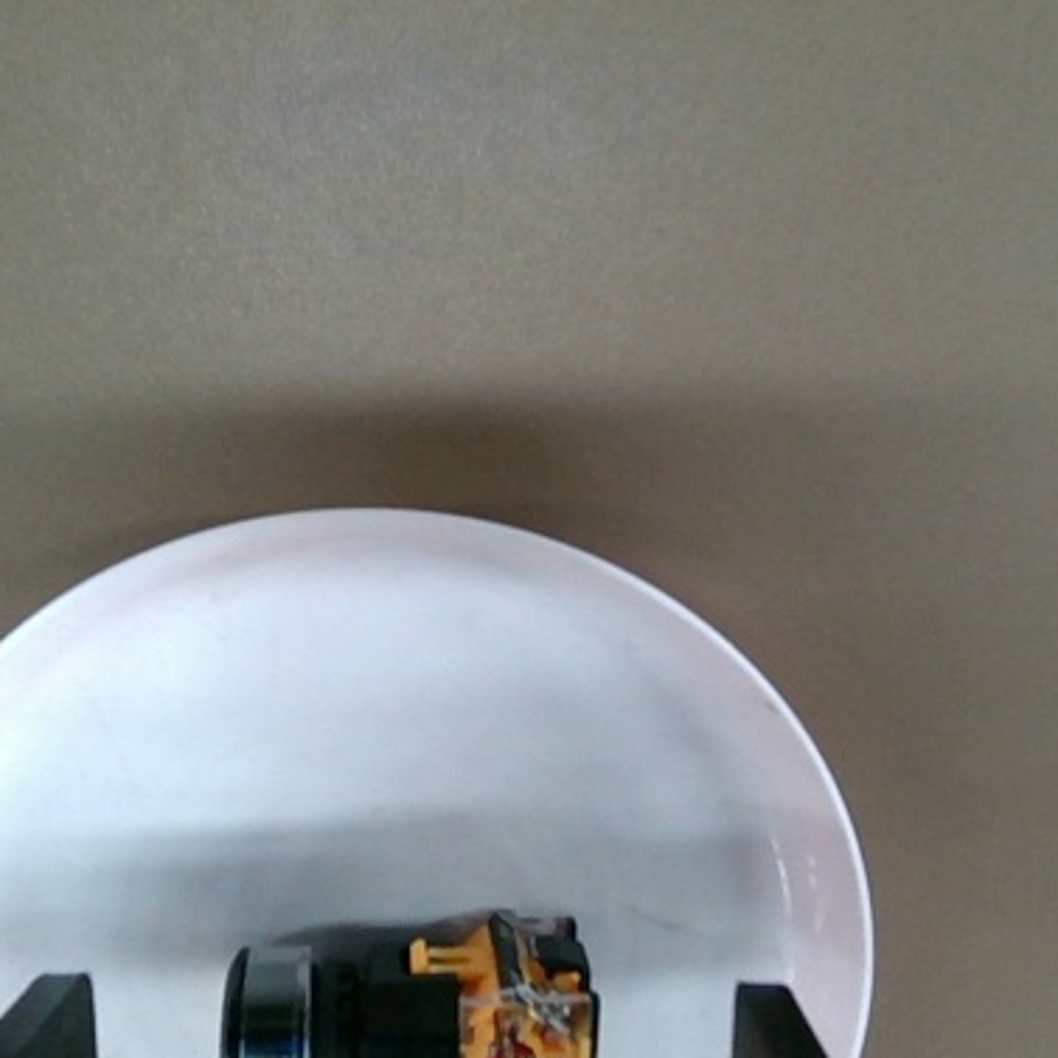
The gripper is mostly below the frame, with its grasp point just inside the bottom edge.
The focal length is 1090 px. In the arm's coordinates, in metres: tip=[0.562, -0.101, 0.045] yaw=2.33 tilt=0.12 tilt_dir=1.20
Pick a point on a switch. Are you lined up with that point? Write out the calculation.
Switch: pixel (405, 1045)
Spot straight below the gripper: (423, 866)
Gap right in the picture ≈ -0.004 m
Gap up in the picture ≈ -0.021 m
Picture right, in the arm's axes = (cos(yaw), sin(yaw)) = (cos(2.33), sin(2.33)) = (-0.688, 0.725)
Picture up, in the arm's axes = (-sin(yaw), cos(yaw)) = (-0.725, -0.688)
Move = gap right * picture right + gap up * picture up = -0.004 * (-0.688, 0.725) + (-0.021) * (-0.725, -0.688) = (0.018, 0.012) m
Target = tip + move = (0.562, -0.101) + (0.018, 0.012) = (0.580, -0.089) m
Length of the move = sqrt(0.018^2 + 0.012^2) = 0.022 m
Lined up (within 0.02 m)? 0.022 >= 0.02, so no
